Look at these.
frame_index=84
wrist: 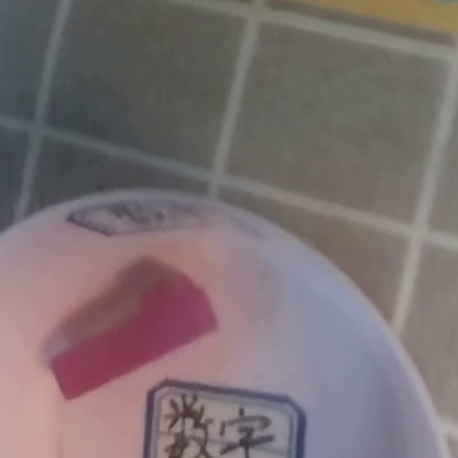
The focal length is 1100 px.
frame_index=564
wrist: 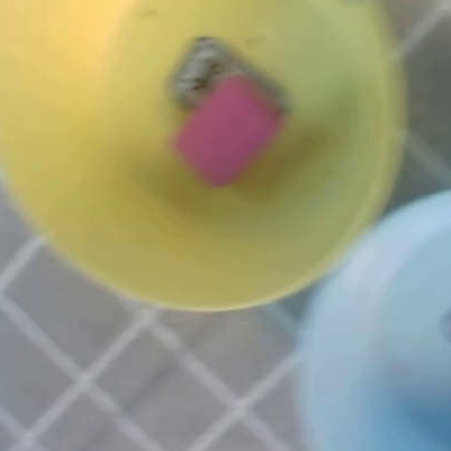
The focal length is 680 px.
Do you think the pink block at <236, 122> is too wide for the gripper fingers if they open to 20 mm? Yep
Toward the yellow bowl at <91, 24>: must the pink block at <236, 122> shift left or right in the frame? left
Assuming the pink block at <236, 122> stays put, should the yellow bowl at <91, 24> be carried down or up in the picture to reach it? down
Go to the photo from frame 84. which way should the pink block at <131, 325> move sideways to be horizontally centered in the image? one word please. right
